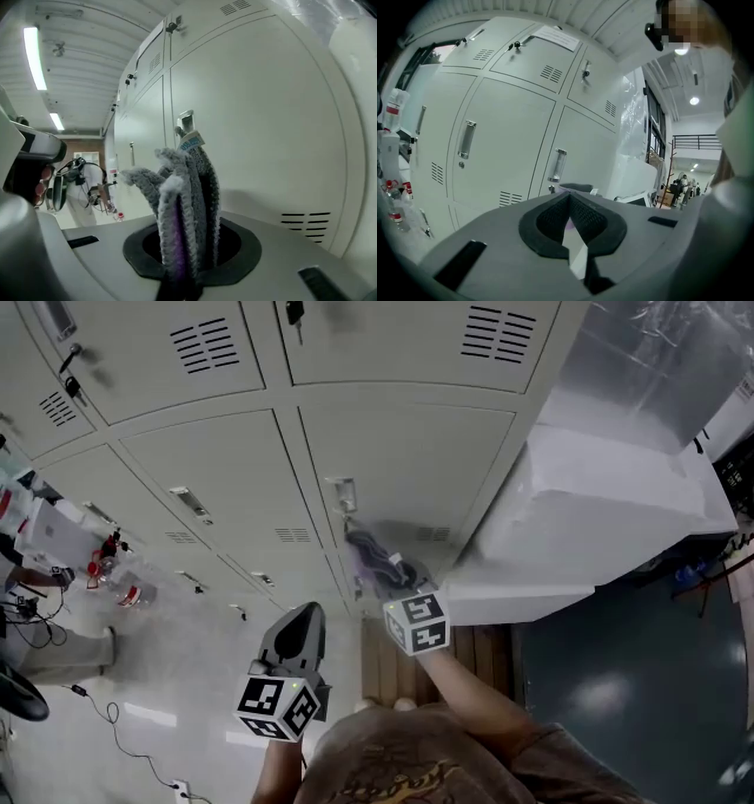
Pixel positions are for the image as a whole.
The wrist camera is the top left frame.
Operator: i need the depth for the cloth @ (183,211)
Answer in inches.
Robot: 1.9 inches
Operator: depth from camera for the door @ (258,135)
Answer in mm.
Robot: 112 millimetres
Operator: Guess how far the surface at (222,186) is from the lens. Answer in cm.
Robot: 14.2 centimetres
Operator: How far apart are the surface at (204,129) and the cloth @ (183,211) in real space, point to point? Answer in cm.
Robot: 13.5 centimetres
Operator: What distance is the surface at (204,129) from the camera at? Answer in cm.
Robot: 16.4 centimetres
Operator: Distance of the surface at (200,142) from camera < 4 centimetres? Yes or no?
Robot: no
